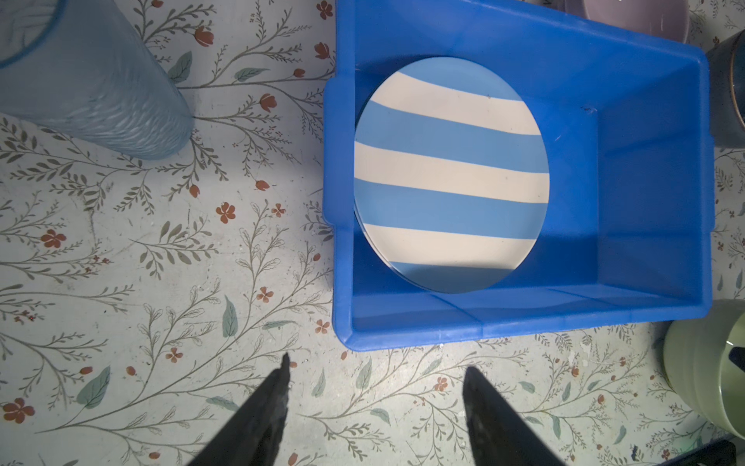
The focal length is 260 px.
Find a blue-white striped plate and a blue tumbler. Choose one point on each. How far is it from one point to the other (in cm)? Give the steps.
Blue-white striped plate: at (451, 173), depth: about 24.7 cm
Blue tumbler: at (88, 80), depth: about 12.3 cm
Difference in the image plane: about 20.8 cm
Depth difference = 24.7 - 12.3 = 12.4 cm
Distance = sqrt(difference in the image plane^2 + depth difference^2) = sqrt(20.8^2 + 12.4^2) = 24.2 cm
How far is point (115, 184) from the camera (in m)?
0.220
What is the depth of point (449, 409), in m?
0.292
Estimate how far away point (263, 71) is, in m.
0.250
